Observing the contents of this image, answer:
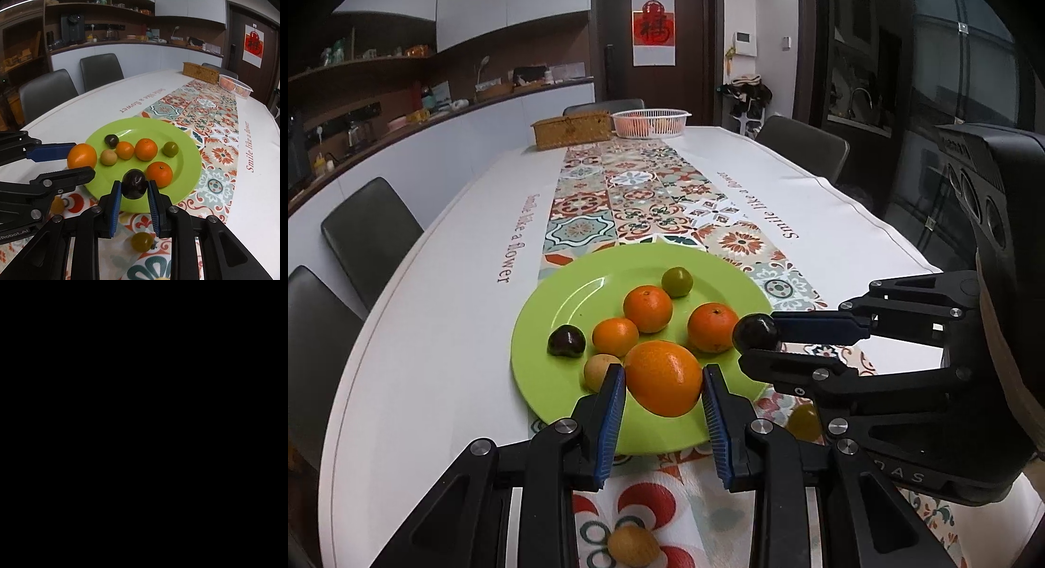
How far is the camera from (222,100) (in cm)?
51.5

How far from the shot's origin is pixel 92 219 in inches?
2.57

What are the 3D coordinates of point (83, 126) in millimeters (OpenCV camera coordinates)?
(-146, -36, 323)

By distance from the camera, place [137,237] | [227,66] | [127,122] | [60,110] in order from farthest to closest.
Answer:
[227,66]
[60,110]
[127,122]
[137,237]

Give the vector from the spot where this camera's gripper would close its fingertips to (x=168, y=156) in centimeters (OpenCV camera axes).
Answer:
(5.6, -1.4, 11.4)

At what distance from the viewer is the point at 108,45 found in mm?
966

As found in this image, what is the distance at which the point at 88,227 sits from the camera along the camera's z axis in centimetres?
5.7

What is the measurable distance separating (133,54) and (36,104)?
1.11m

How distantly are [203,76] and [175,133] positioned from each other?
28.54 inches

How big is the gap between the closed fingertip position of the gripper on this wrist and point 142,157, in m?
0.10

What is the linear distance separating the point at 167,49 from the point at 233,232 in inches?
81.10

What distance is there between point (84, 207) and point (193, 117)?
1.180ft

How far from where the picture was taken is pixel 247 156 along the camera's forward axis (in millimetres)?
251

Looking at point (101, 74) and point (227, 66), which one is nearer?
point (101, 74)

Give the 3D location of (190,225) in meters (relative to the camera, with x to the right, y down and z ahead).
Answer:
(0.030, 0.048, 0.061)

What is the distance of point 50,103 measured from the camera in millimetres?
665

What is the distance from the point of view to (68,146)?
126 millimetres

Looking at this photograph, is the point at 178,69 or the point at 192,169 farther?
the point at 178,69

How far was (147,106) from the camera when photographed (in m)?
0.41

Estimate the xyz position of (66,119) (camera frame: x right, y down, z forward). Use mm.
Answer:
(-222, -66, 355)

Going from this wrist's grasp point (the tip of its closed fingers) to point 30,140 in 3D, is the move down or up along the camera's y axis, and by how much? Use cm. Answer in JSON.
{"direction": "up", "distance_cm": 4.6}

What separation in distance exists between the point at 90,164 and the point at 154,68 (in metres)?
1.88

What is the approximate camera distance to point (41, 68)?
746 mm

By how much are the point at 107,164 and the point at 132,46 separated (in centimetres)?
143.4

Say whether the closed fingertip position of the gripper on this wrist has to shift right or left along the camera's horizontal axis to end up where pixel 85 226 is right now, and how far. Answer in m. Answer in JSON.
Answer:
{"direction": "left", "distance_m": 0.026}

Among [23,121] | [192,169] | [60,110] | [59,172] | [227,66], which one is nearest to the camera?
[59,172]

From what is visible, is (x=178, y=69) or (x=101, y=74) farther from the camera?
(x=178, y=69)
